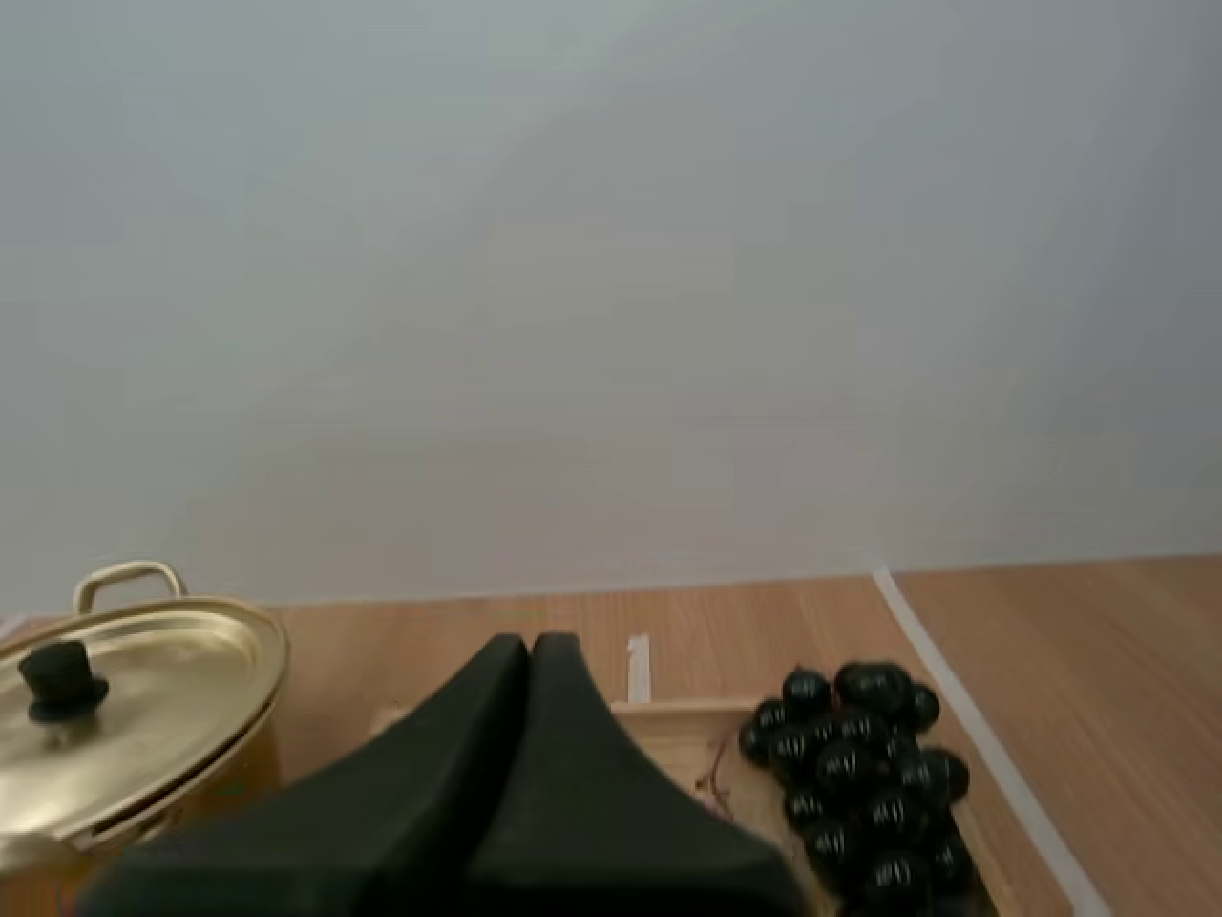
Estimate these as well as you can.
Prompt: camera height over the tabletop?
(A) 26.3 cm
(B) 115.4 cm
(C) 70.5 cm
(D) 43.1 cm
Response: (A) 26.3 cm

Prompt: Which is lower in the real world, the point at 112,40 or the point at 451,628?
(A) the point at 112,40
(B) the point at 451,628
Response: (B) the point at 451,628

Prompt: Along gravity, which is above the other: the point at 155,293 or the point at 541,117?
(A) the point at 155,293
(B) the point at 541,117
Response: (B) the point at 541,117

